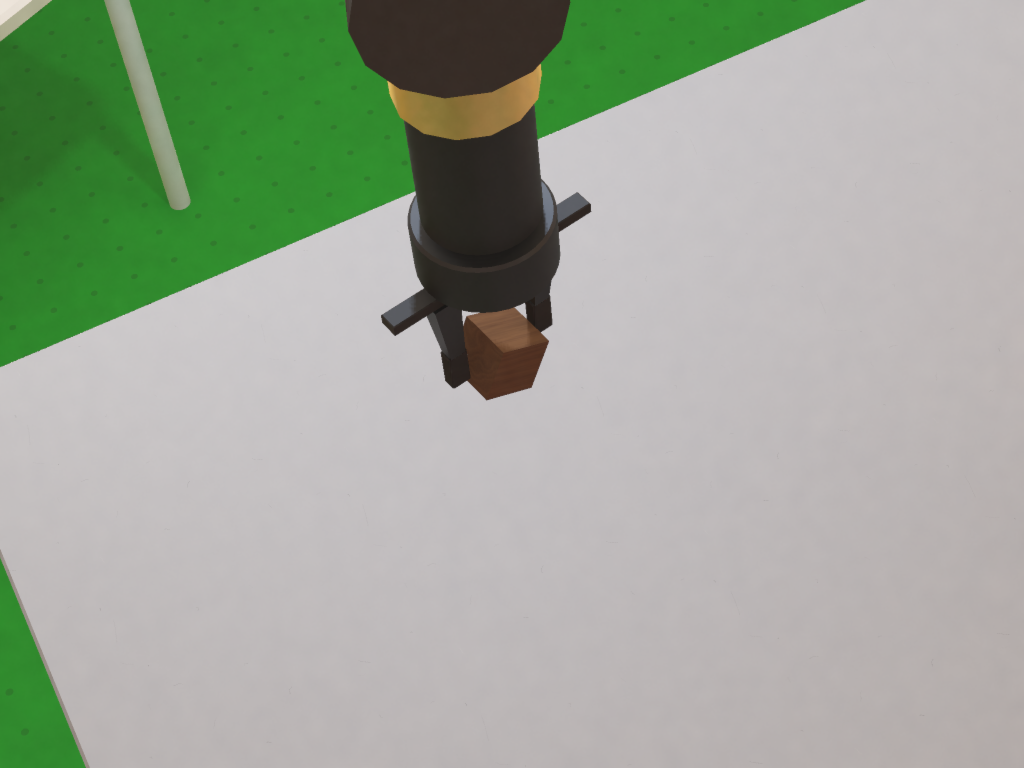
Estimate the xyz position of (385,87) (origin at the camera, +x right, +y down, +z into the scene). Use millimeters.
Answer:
(-175, -410, 2628)

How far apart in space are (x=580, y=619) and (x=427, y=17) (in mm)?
493

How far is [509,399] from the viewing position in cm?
114.4

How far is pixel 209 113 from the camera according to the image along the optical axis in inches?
103.23

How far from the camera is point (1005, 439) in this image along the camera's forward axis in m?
1.101

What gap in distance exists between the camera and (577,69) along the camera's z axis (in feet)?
8.601

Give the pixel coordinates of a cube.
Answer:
(502,352)

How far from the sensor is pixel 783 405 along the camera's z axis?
1127 millimetres

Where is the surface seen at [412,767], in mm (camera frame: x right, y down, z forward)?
(-53, 203, 1004)

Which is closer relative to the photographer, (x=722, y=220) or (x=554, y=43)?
(x=554, y=43)

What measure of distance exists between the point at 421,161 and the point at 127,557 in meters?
0.457

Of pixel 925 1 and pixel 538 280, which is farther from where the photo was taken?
pixel 925 1

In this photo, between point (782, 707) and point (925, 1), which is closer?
point (782, 707)

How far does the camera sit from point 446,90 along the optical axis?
2.162 feet

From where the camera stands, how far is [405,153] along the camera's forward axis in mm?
2550

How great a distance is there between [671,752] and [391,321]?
1.114ft

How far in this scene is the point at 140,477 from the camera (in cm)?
112.9

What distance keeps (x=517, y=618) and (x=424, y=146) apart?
1.335 feet
